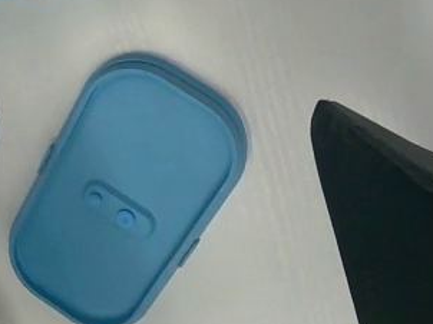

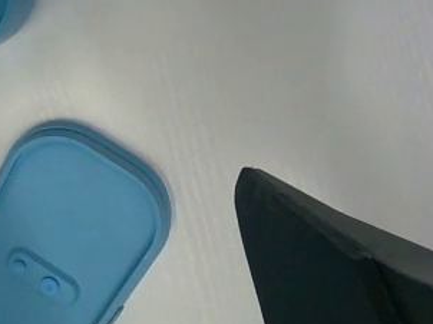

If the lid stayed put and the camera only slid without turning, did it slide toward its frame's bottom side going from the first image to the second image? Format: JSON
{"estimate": "no"}
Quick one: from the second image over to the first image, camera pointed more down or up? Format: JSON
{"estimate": "down"}
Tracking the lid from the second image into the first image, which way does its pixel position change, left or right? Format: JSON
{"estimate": "right"}
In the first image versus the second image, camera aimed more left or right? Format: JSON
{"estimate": "left"}
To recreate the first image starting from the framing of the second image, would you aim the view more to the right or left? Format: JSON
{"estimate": "left"}
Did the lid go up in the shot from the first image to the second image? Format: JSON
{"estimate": "no"}
